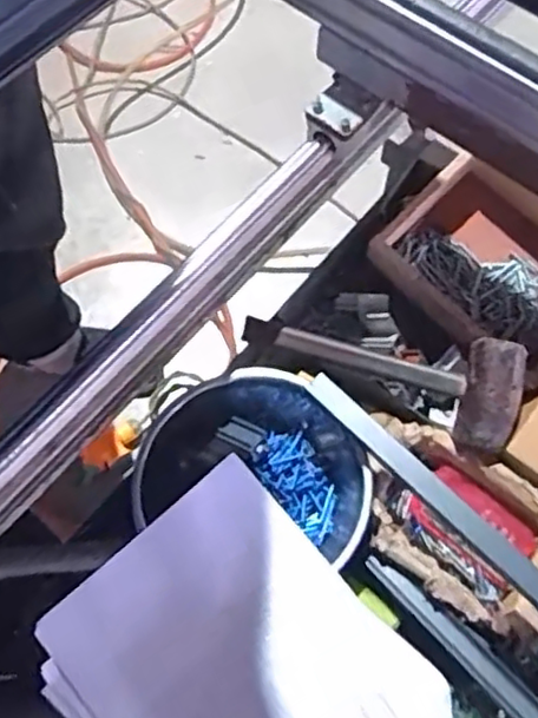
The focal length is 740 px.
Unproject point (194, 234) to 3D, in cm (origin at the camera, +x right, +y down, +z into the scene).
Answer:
(-15.8, -26.4, 155.5)

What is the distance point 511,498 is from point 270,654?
268 millimetres

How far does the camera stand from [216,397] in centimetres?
76.3

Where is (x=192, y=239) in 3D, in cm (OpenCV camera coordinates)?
(-16.0, -25.0, 154.8)

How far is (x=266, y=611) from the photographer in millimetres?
631

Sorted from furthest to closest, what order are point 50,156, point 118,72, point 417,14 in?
point 118,72 → point 50,156 → point 417,14

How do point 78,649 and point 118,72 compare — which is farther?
point 118,72

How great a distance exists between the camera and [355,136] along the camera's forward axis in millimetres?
704

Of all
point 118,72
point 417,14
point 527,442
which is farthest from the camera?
point 118,72

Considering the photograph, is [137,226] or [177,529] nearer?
[177,529]

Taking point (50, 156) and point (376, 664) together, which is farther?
point (50, 156)

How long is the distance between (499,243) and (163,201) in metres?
0.946

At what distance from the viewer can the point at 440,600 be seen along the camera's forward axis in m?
0.667

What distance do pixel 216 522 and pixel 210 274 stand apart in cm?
21.6

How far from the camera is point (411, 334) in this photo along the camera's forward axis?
0.822 meters

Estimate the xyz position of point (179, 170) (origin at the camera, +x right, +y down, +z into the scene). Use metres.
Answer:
(-0.200, -0.423, 1.643)

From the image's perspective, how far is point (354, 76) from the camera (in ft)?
2.234

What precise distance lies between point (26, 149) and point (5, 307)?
0.466 m

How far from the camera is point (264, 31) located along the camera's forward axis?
1.818 m

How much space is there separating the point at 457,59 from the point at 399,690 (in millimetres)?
507

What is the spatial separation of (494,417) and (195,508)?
0.919 feet

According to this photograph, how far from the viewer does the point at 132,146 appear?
5.446 feet

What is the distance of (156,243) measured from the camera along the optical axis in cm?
154.1
